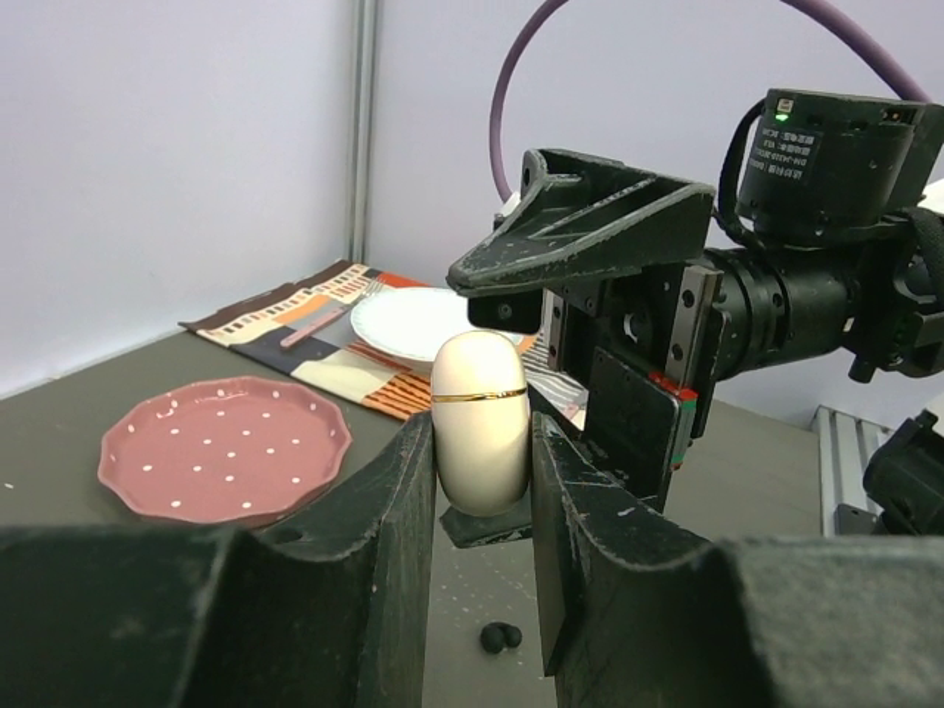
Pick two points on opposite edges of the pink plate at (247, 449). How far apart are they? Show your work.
Real size ≈ 19.2 cm
Edge pixels: (102, 443), (342, 456)
Size in the image = √((342 - 102)² + (456 - 443)²) = 240 px
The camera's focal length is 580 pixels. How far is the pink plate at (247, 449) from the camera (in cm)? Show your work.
Depth = focal length × real size / size in the image = 580 × 19.2 / 240 = 46.4 cm
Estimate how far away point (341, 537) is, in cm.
7.4
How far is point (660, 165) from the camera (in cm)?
71.2
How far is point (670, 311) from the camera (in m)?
0.206
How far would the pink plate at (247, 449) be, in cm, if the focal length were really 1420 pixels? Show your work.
Depth = focal length × real size / size in the image = 1420 × 19.2 / 240 = 113.6 cm
